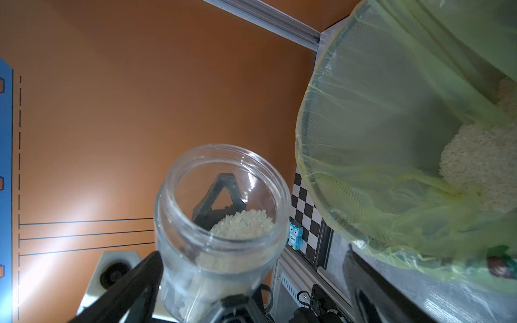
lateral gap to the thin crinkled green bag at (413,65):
19.4 centimetres to the right.
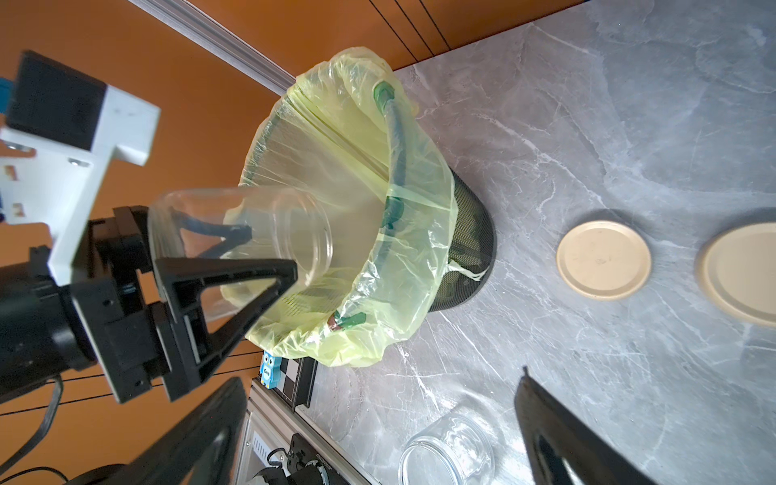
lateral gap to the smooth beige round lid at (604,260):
24.2 centimetres to the right.
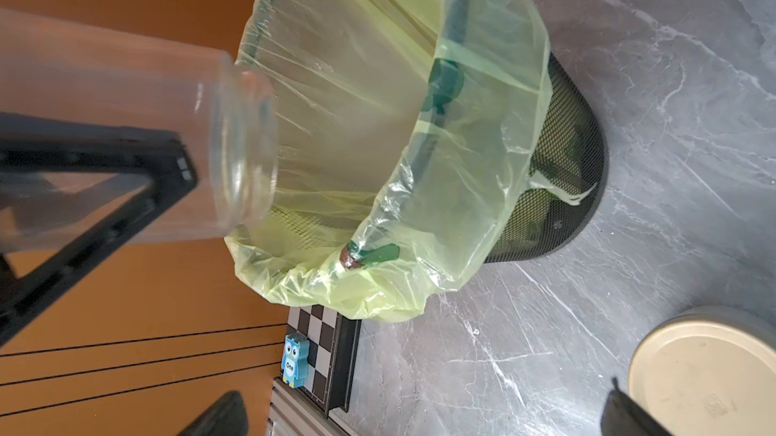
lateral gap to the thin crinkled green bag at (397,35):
2.5 centimetres to the left.
